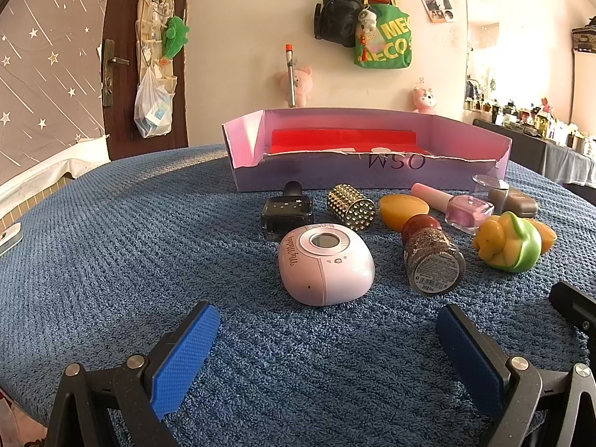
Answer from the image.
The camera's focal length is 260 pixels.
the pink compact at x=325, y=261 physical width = 4.4 centimeters.
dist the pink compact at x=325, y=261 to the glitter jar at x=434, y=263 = 5.4 centimeters.
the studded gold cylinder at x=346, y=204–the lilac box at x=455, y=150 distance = 29.7 centimeters.
